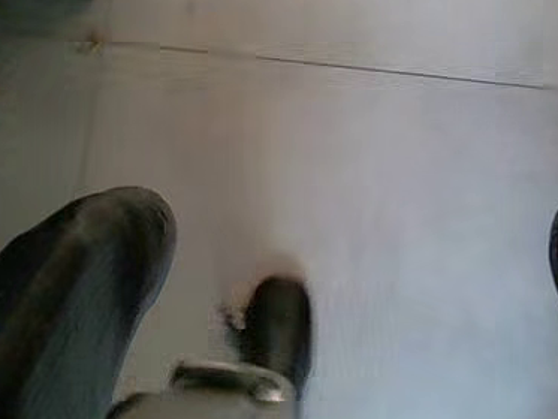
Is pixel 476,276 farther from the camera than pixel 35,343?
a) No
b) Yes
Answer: b) Yes
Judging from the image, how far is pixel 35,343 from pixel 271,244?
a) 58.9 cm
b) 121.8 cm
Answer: a) 58.9 cm
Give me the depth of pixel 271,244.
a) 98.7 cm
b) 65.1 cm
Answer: b) 65.1 cm
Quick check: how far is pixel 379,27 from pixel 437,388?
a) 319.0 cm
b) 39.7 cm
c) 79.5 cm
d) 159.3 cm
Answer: b) 39.7 cm
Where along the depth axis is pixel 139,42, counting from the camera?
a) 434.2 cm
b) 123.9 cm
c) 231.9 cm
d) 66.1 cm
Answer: d) 66.1 cm
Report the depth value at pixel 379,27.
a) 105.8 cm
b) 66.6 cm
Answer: b) 66.6 cm
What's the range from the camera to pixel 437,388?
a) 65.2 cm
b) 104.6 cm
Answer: a) 65.2 cm
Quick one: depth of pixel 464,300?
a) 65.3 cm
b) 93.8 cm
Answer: a) 65.3 cm
